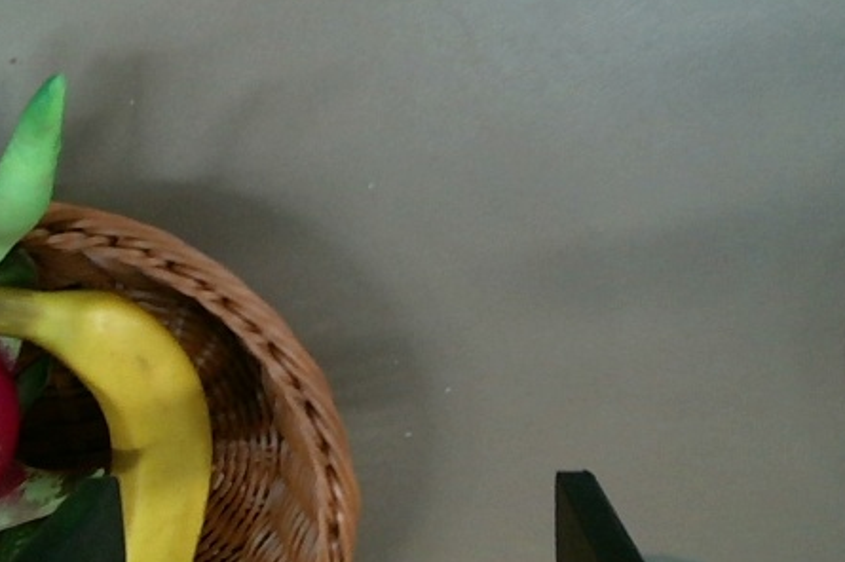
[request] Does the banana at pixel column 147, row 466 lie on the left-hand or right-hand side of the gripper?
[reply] Should be left.
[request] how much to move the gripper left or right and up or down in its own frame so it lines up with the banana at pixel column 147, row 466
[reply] The gripper should go 0.083 m to the left and 0.051 m down.
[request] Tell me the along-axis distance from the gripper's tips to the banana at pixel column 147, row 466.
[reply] I'd say 0.119 m.
